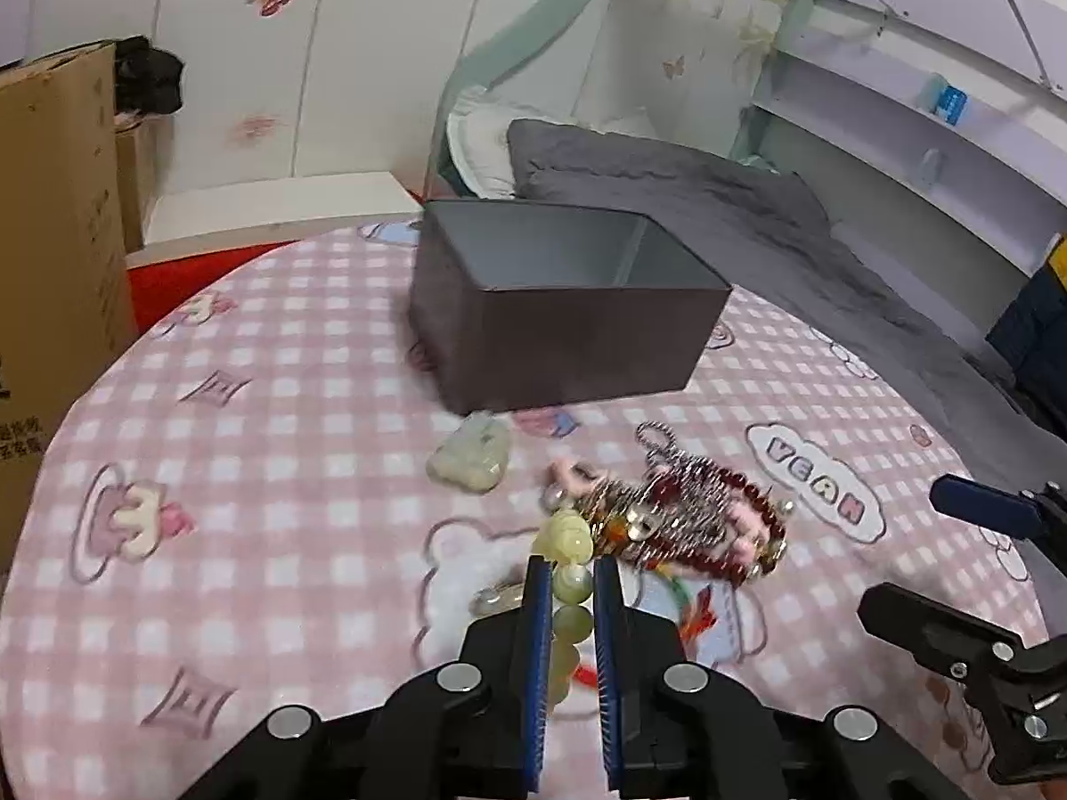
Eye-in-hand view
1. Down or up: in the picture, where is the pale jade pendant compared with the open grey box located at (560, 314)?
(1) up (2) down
2
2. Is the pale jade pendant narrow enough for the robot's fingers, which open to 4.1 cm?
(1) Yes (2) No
1
